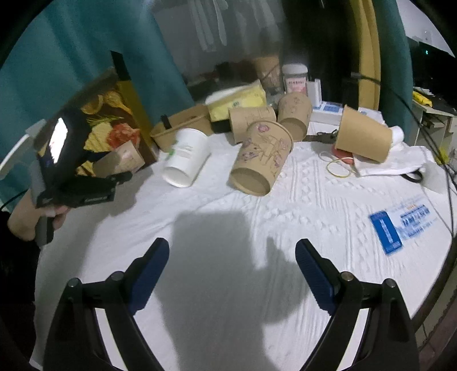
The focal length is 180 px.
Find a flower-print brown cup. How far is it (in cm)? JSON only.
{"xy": [261, 158], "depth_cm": 20.3}
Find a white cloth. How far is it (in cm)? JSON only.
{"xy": [228, 228], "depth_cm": 21.4}
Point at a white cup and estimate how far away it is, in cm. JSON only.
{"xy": [187, 154], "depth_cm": 27.4}
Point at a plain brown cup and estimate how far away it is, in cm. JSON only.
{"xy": [364, 137], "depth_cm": 18.3}
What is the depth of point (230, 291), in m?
0.158
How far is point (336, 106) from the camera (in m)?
0.315
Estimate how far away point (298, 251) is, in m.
0.103
